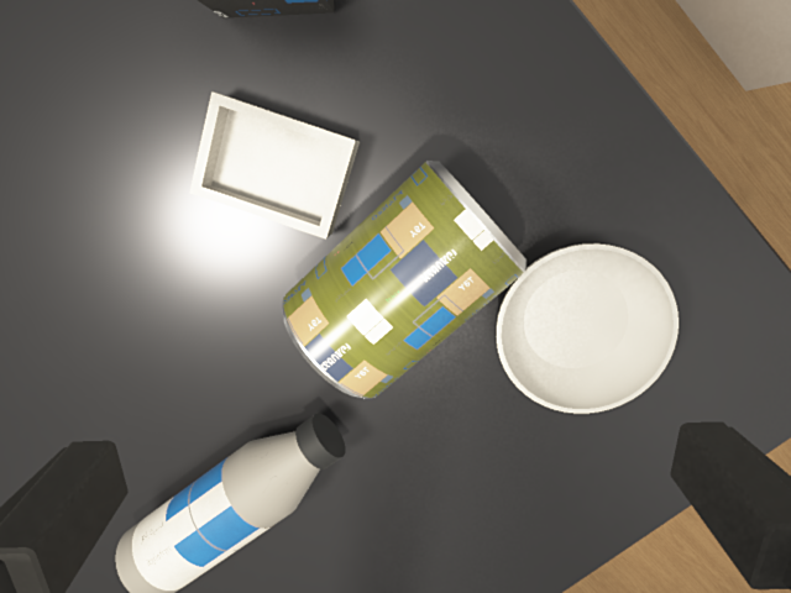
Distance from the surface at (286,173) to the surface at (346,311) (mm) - 100 mm
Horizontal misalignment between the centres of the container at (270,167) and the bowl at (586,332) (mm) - 192 mm
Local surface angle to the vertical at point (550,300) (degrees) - 90 degrees
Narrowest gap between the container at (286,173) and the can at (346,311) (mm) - 10 mm
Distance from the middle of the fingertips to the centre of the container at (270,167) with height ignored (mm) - 92 mm
